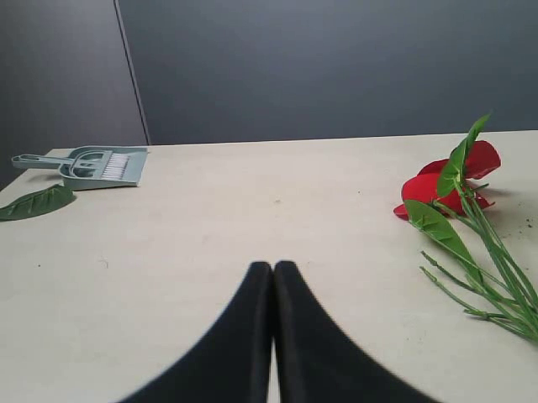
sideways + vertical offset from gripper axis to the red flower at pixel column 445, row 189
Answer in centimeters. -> right: 18.8 cm, then down: 9.0 cm
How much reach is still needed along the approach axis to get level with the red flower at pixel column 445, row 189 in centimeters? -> 31.1 cm
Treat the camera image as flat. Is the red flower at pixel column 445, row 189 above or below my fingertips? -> above
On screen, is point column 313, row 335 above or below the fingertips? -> below
